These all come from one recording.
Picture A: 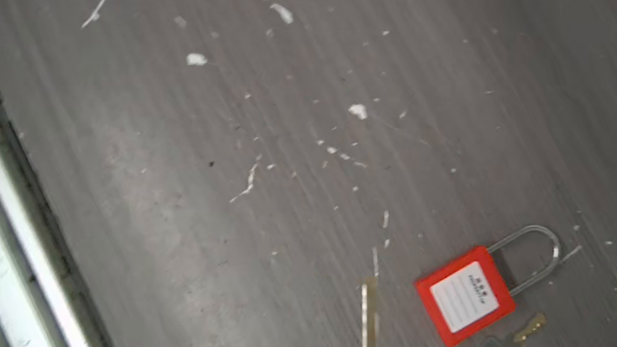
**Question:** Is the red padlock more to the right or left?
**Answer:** Right

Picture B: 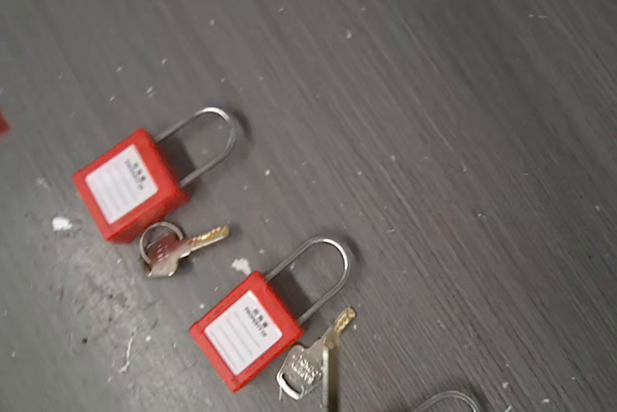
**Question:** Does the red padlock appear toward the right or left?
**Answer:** Left

